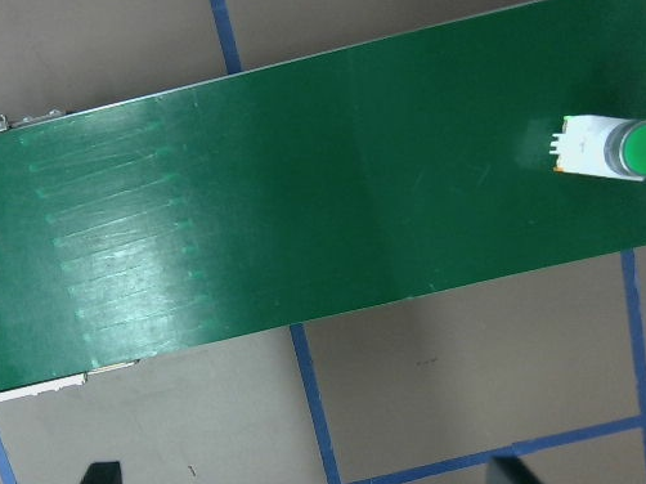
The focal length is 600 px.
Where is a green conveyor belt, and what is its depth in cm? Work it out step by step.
Location: (368, 174)
Edges: (273, 67), (332, 313)
Apparent span = sqrt((332 - 273)^2 + (313 - 67)^2) = 253 px
Real span ≈ 14.7 cm
Depth = focal length * real span / apparent span = 600 * 14.7 / 253 = 34.9 cm
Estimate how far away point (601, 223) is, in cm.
35.0
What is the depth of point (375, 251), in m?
0.352
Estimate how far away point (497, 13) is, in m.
0.329
